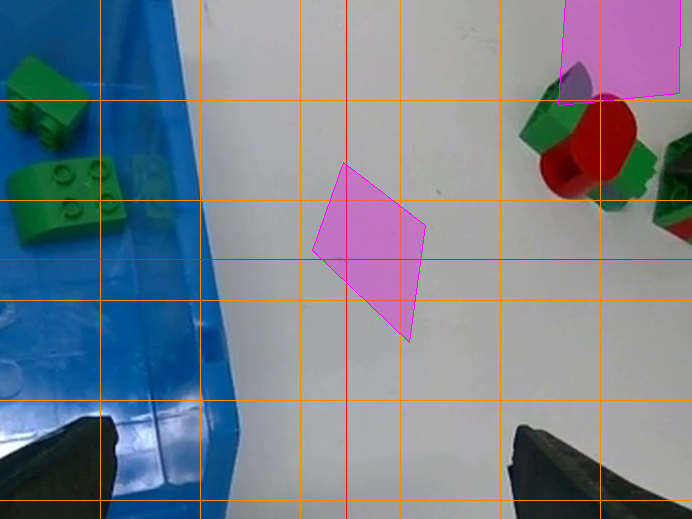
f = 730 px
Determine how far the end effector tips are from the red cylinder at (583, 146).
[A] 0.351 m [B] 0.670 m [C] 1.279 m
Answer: [A]
